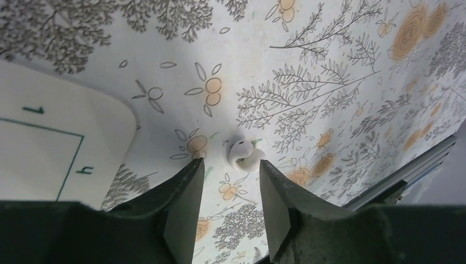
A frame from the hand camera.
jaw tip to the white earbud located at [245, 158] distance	2 cm
